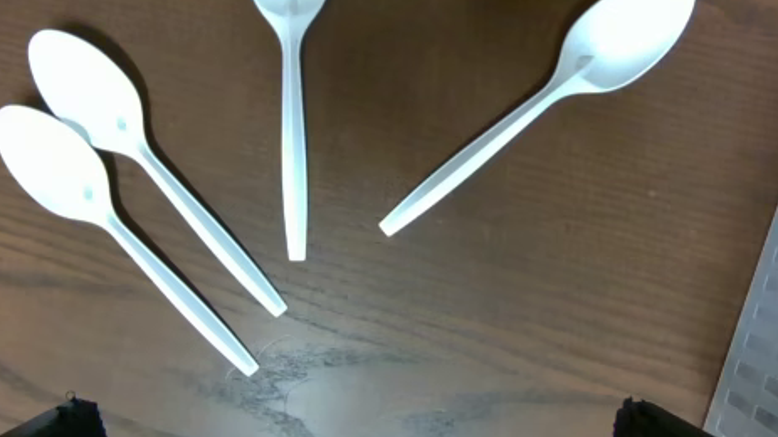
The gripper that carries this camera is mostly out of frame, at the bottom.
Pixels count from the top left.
Prompt: How far ahead of the fingertips is the white plastic spoon located at (88,91), measured along the gripper's pointing direction?
Response: 18.4 centimetres

Prompt: Does the extended centerline of the gripper come within 5.1 centimetres of the white plastic spoon located at (88,91)? Write 1 for yes and 0 for no.
Response: 0

